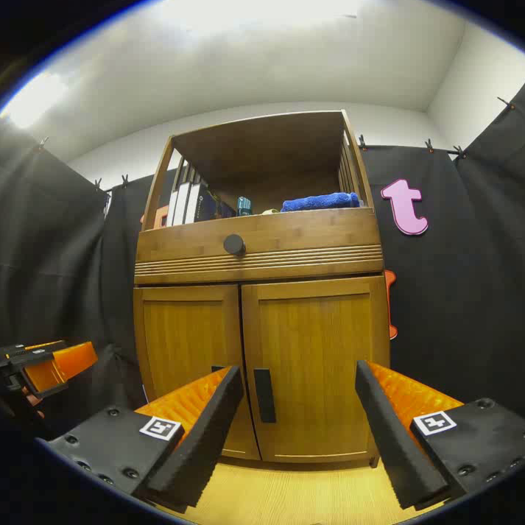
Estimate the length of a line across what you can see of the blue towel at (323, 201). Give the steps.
Real size ~ 17.1 cm
Endpoints: (283, 204), (357, 199)
Apparent size = sqrt((357 - 283)**2 + (204 - 199)**2) = 74 px
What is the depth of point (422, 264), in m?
0.866
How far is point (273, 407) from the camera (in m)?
0.380
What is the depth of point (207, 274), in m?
0.455
